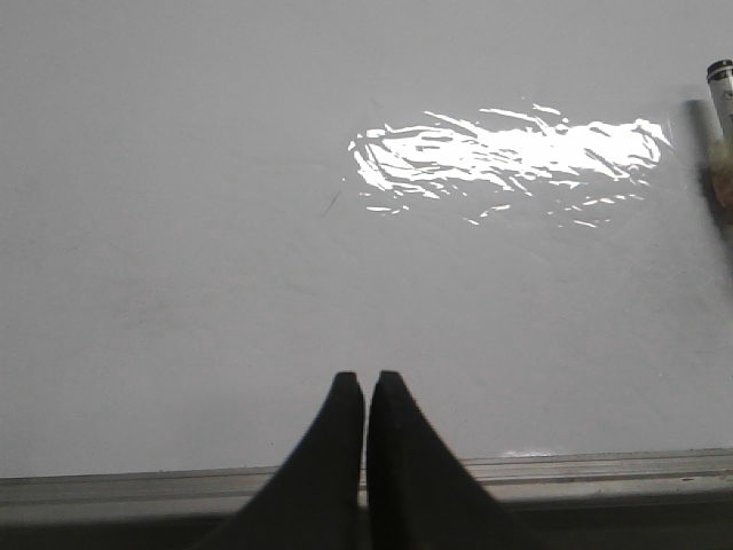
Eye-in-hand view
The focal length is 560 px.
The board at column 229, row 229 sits 27.5 cm from the camera.
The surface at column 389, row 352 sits 25.9 cm from the camera.
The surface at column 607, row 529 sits 23.3 cm from the camera.
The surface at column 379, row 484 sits 9.0 cm from the camera.
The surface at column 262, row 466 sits 23.7 cm from the camera.
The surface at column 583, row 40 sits 32.3 cm from the camera.
